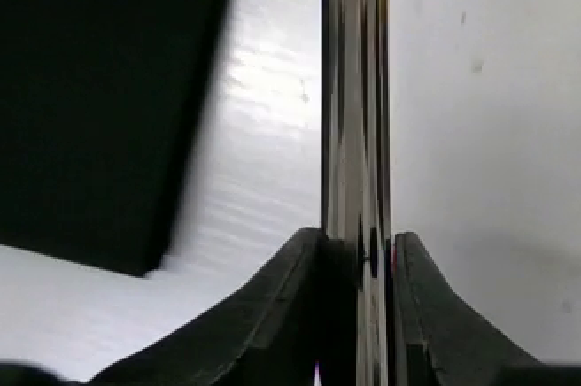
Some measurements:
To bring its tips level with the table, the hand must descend 7.8 cm.
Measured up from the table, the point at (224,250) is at 0.0 cm.
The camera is 22.6 cm above the table.
